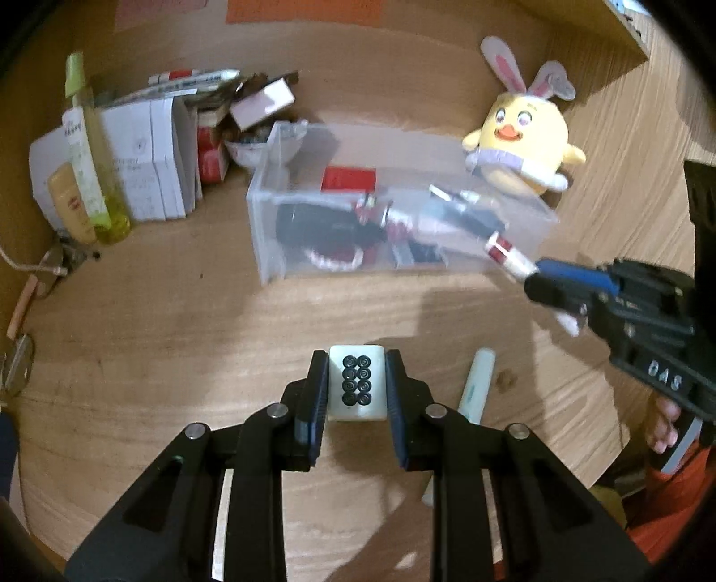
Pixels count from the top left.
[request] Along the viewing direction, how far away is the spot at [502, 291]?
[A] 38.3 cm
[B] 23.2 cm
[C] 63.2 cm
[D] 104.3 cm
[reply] B
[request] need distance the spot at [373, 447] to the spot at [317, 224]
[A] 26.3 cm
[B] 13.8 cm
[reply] B
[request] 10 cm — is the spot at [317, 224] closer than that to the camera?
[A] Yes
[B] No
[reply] B
